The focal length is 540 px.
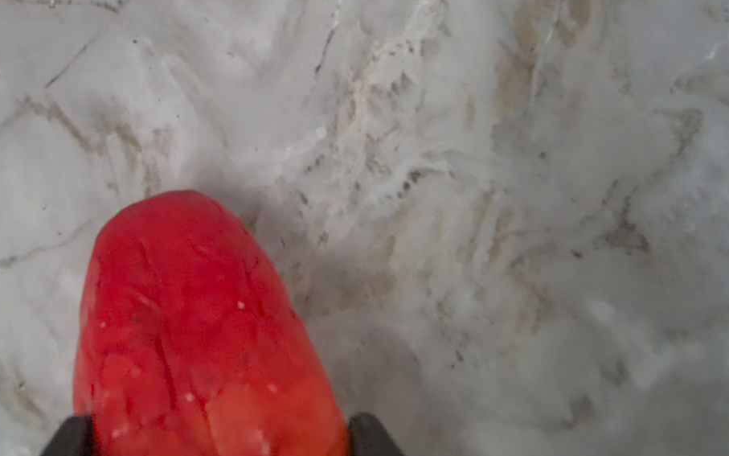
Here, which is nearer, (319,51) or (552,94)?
(319,51)

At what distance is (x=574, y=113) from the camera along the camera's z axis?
6.63 inches

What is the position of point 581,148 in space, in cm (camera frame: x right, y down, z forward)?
(5.7, -2.2, 16.9)

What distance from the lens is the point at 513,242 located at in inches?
6.28

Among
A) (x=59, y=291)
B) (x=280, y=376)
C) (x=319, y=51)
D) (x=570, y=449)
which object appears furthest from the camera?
(x=570, y=449)

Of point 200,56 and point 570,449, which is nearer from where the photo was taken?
point 200,56

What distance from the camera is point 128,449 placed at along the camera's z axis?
0.080 metres

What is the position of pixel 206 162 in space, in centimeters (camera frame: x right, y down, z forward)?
(-3.9, -1.5, 13.0)

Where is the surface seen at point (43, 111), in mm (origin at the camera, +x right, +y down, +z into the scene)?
(-77, -25, 115)

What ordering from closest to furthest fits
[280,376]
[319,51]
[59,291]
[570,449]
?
[280,376], [59,291], [319,51], [570,449]

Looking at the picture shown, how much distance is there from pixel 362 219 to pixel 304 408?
0.205 feet

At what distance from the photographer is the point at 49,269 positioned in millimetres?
115

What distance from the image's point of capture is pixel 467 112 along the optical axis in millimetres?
157

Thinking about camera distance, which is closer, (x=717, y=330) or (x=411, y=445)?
(x=411, y=445)

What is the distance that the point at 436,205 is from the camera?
0.152 m

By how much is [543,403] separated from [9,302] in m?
0.133

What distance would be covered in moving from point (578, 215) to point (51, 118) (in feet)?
0.460

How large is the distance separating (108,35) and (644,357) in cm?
15.9

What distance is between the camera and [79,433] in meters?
0.083

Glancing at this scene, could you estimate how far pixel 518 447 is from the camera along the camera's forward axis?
15.7cm

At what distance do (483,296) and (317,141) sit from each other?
5.6 centimetres

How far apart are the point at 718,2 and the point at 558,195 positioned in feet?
0.265

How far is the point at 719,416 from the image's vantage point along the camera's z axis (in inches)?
7.03
